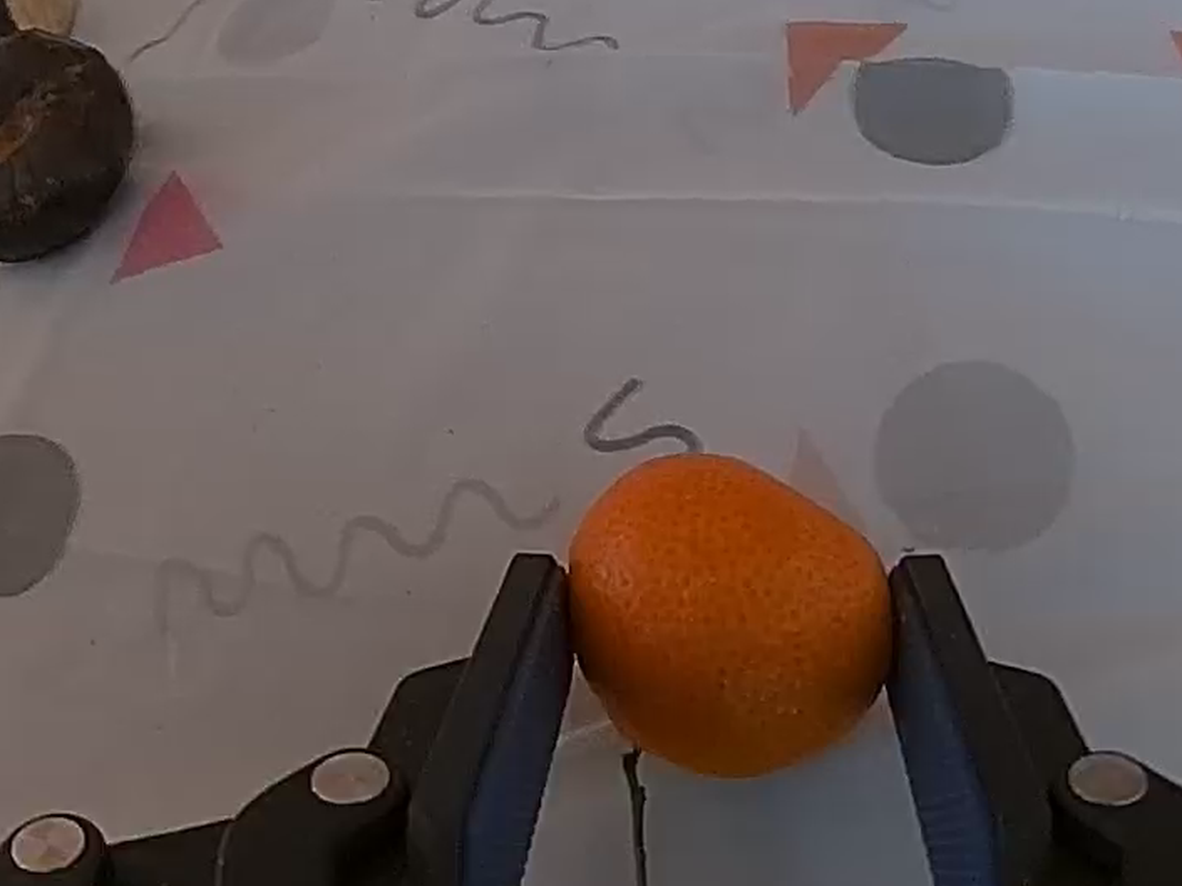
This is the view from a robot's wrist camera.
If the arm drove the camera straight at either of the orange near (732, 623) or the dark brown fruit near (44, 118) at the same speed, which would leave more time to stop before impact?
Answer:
the dark brown fruit
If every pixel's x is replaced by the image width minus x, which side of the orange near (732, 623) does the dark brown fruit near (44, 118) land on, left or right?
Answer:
right
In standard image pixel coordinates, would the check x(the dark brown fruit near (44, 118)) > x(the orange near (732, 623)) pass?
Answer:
no
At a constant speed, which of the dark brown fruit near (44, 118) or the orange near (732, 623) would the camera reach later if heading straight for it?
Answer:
the dark brown fruit
